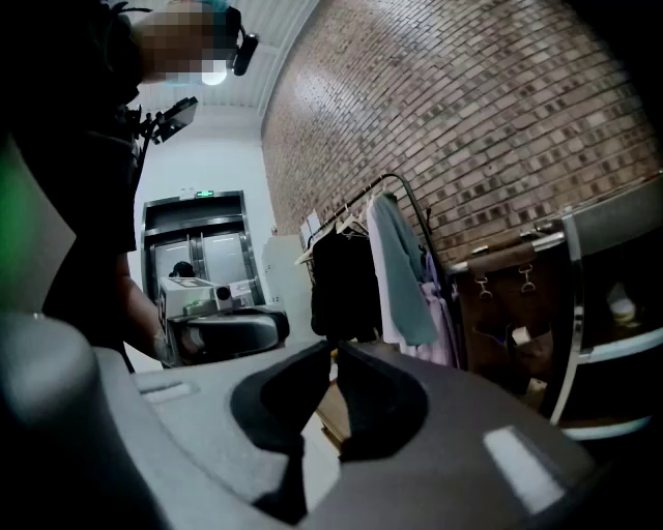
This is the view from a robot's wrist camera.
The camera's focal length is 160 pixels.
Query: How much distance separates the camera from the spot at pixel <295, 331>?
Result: 189.8 centimetres
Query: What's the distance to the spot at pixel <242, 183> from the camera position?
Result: 273.0 centimetres
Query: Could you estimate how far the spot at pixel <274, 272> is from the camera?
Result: 198.2 centimetres
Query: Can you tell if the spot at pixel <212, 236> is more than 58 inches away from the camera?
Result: yep
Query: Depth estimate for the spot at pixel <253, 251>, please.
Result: 264.6 centimetres
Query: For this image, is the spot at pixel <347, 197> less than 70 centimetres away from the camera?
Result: nope
